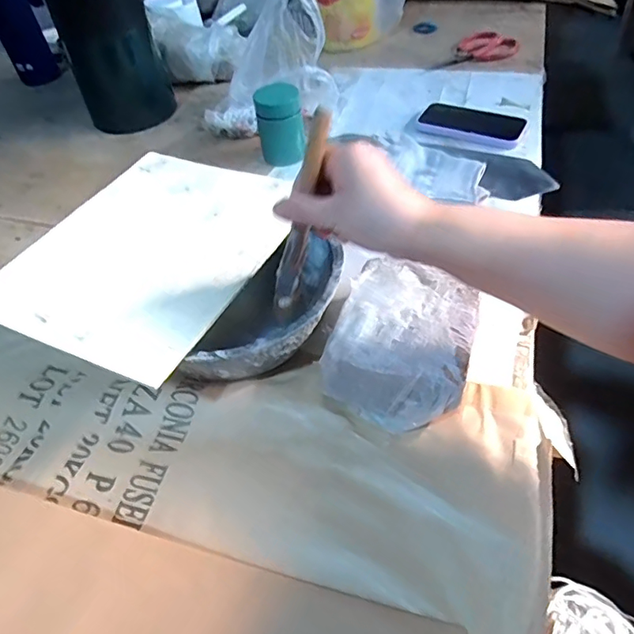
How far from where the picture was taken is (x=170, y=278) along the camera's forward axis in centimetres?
47.2

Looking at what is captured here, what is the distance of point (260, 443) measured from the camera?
436mm

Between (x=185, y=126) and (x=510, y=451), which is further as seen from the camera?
(x=185, y=126)

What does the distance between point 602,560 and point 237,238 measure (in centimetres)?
97.8

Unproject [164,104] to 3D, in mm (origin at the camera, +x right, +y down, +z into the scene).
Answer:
(-269, -373, 902)

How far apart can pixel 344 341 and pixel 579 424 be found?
859 millimetres

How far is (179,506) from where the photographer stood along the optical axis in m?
0.405

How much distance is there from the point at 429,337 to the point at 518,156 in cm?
41.4

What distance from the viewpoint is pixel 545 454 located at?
1.314 feet

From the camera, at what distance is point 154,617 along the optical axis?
0.343m

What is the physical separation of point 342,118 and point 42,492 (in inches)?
26.66

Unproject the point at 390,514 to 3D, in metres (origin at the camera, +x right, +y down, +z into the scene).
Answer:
(0.055, 0.148, 0.384)

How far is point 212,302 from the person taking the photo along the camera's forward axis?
0.441 metres

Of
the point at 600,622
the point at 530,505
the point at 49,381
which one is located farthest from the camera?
the point at 49,381

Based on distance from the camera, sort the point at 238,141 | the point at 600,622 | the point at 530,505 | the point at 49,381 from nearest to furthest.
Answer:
1. the point at 530,505
2. the point at 600,622
3. the point at 49,381
4. the point at 238,141

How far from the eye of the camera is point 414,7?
1.127 m

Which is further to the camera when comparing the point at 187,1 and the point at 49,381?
the point at 187,1

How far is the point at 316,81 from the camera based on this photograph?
0.806 meters

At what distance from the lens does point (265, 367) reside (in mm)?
452

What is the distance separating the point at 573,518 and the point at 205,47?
1.156m

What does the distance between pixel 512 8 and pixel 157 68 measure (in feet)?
2.521

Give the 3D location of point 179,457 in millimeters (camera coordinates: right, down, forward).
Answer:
(-117, 119, 435)

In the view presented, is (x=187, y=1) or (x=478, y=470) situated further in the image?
(x=187, y=1)
